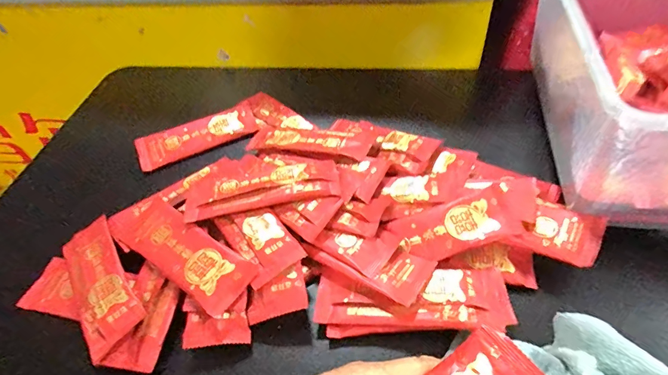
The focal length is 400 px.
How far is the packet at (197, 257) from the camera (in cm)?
34.3
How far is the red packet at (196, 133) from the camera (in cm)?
46.9
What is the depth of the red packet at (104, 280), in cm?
34.2
